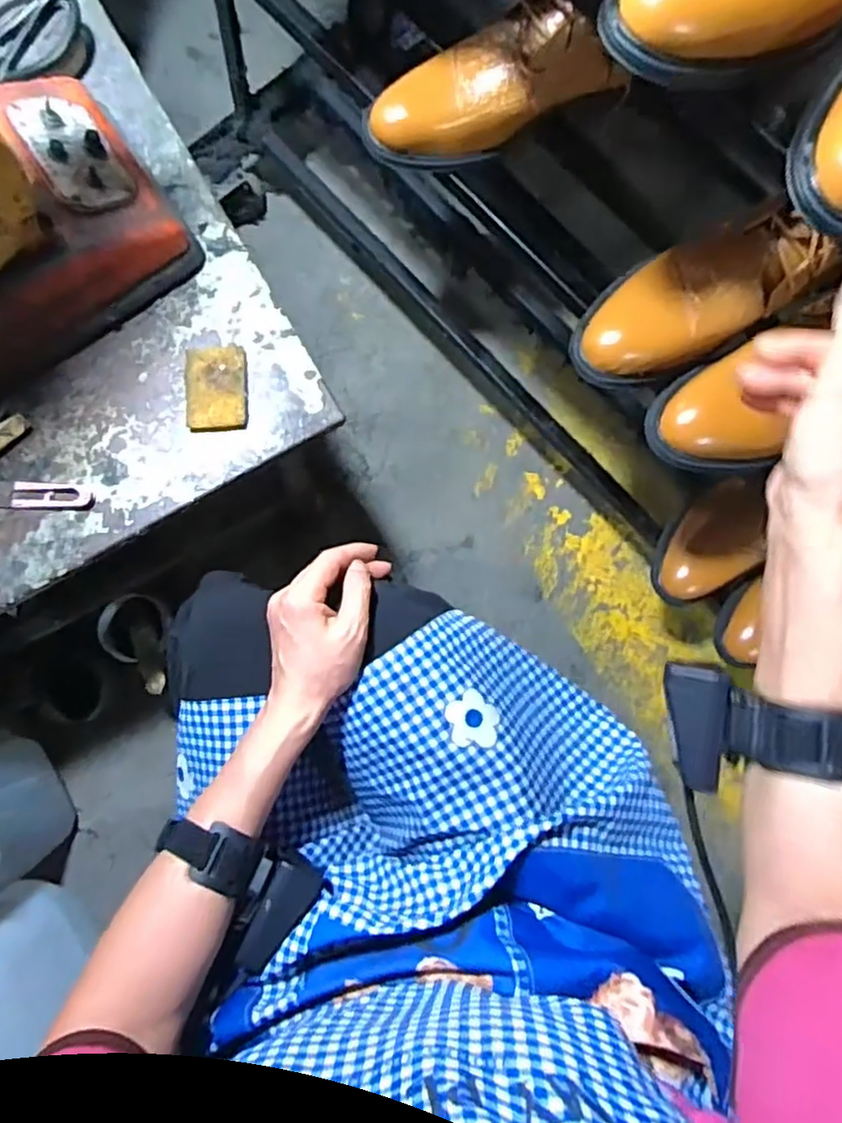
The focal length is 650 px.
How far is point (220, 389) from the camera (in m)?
0.553
